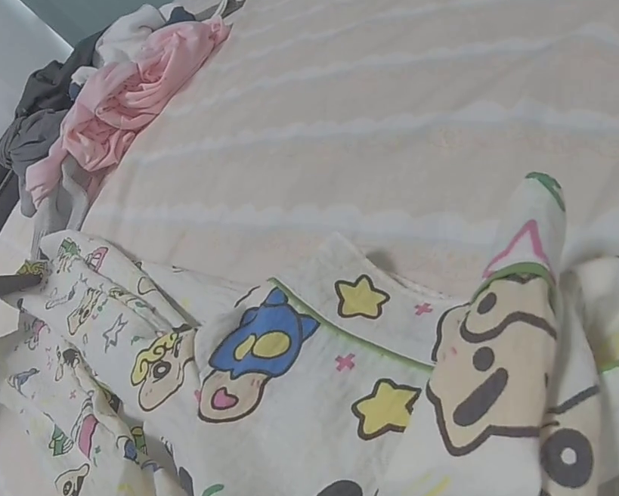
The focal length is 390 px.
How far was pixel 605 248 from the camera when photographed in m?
0.128

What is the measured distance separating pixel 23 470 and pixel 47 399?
104mm

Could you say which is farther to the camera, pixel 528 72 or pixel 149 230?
pixel 149 230

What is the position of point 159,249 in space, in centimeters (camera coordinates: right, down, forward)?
(-12.3, -0.2, 31.8)

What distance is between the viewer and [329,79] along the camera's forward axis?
0.320m

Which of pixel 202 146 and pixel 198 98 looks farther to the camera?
pixel 198 98

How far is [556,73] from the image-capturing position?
0.632ft

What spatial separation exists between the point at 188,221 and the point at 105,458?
18.4 cm

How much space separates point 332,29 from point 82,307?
34.4cm

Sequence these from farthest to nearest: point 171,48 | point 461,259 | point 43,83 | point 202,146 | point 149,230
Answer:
1. point 43,83
2. point 171,48
3. point 202,146
4. point 149,230
5. point 461,259

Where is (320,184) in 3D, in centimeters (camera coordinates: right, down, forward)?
(0.7, -3.9, 24.4)

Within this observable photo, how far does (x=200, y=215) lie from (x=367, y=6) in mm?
275

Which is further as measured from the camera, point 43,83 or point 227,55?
point 43,83

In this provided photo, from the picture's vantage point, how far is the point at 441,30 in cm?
28.2

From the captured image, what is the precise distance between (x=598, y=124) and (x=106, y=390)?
12.99 inches

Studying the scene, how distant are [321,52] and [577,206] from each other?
29.0cm

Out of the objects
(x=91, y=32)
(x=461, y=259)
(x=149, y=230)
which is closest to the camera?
(x=461, y=259)

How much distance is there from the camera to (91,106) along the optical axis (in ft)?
1.672

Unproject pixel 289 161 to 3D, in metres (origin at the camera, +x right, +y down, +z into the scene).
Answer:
(-0.014, -0.060, 0.278)

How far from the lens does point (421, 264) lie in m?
0.174

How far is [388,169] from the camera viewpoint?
0.721 ft

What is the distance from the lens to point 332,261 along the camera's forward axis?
0.552 feet

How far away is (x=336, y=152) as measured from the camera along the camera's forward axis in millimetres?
255
